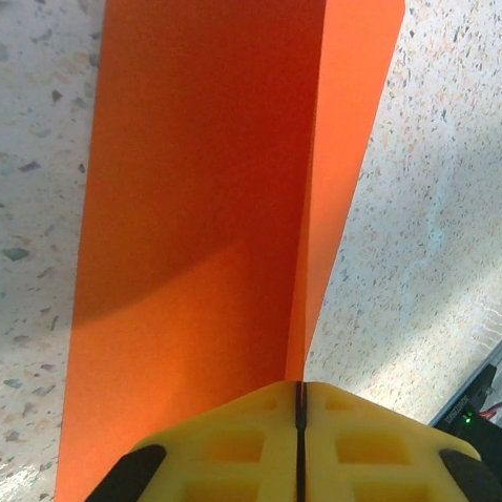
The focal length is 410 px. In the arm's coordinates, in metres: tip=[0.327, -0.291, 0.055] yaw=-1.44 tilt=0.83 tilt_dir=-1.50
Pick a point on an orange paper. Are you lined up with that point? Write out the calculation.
Orange paper: pixel (236, 107)
Where the gripper would land if lowered vertically: (193, 318)
Error right in the picture ~ 0.021 m
Error up in the picture ~ 0.056 m
Picture right, in the arm's axes = (cos(yaw), sin(yaw)) = (cos(-1.44), sin(-1.44)) = (0.130, -0.991)
Picture up, in the arm's axes = (-sin(yaw), cos(yaw)) = (0.991, 0.130)
Move = error right * picture right + error up * picture up = 0.021 * (0.130, -0.991) + 0.056 * (0.991, 0.130) = (0.058, -0.014) m
New position = tip + move = (0.327, -0.291) + (0.058, -0.014) = (0.385, -0.305) m
Length of the move = sqrt(0.058**2 + (-0.014)**2) = 0.060 m
Lined up (within 0.02 m)? 0.060 >= 0.02, so no
